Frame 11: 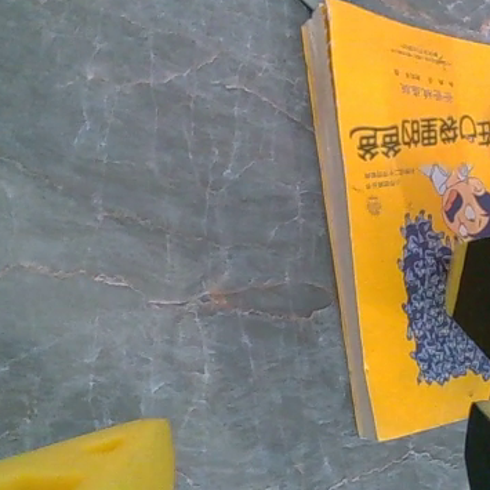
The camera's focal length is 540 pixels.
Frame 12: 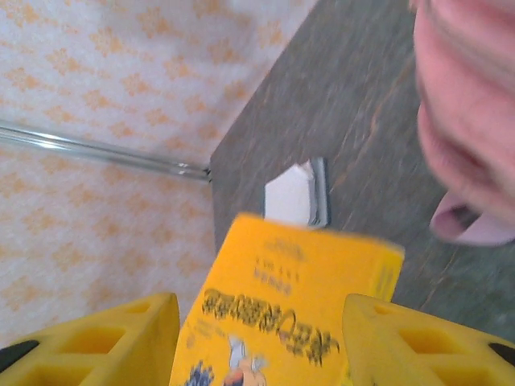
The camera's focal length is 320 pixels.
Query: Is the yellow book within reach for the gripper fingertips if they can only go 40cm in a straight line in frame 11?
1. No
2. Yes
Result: 2
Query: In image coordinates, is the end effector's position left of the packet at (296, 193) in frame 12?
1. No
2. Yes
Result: 2
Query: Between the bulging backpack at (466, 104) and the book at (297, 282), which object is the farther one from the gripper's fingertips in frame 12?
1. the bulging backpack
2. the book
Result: 1
